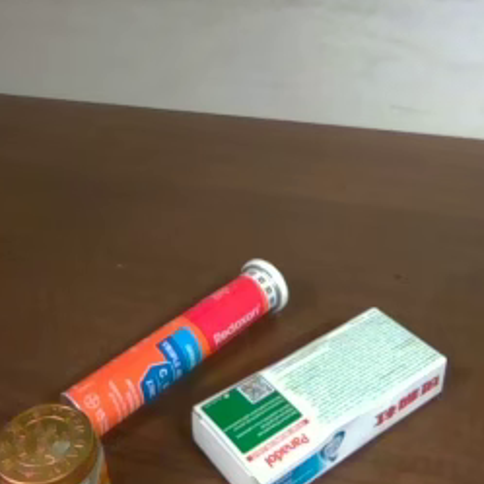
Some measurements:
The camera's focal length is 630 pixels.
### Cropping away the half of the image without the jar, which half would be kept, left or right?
Left

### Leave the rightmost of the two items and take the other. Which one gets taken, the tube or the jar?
The jar

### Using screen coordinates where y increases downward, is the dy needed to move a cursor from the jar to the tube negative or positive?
Negative

